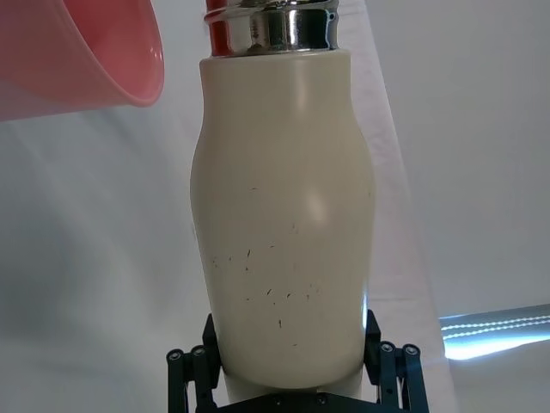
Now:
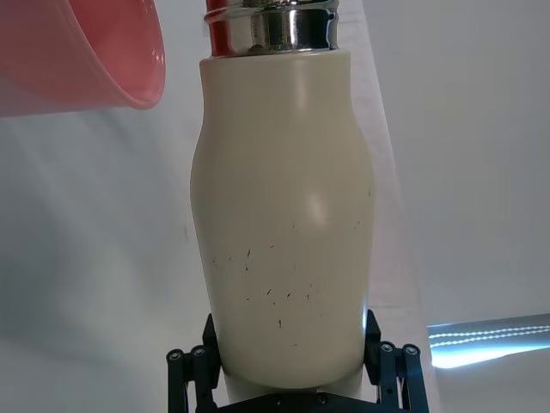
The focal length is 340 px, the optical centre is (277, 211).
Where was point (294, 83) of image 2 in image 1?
moved
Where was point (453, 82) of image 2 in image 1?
[458, 70]
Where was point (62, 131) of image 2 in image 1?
[66, 133]
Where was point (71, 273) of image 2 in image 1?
[81, 273]
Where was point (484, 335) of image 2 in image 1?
[498, 325]
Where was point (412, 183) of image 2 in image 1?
[419, 174]
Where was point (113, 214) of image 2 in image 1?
[119, 215]
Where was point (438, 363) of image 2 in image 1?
[452, 355]
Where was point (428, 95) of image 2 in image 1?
[433, 84]
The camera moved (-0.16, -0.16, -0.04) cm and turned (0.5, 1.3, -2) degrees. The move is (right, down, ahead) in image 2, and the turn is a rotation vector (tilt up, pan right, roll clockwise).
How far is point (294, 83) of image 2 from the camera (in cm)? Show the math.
Match in image 1: it moved, so can't triangulate
Estimated depth ≈ 8.9 cm
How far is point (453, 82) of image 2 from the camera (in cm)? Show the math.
Match in image 1: (458, 70)
Lens distortion: small
Corrected for the turn = (458, 70) rotated by (-0.5, -1.3, 2) degrees = (452, 81)
Disparity in x = 452 - 453 = -1 px, too small to triangulate
Estimated depth ≈ 66.8 cm
